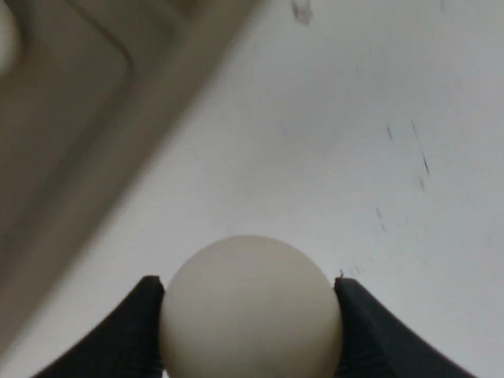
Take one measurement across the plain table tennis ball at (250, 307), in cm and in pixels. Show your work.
Physical size ≈ 3.7 cm
Opposite edges: (161, 307), (338, 307)
Size in the image = 338 - 161 = 177 px
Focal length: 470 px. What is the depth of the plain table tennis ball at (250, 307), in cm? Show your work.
Depth = focal length × physical size / size in the image = 470 × 3.7 / 177 = 9.8 cm
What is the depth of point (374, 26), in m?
0.260
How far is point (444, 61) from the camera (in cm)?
25.6
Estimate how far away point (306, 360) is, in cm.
9.0
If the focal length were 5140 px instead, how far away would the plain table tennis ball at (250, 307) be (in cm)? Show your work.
Depth = focal length × physical size / size in the image = 5140 × 3.7 / 177 = 107.4 cm
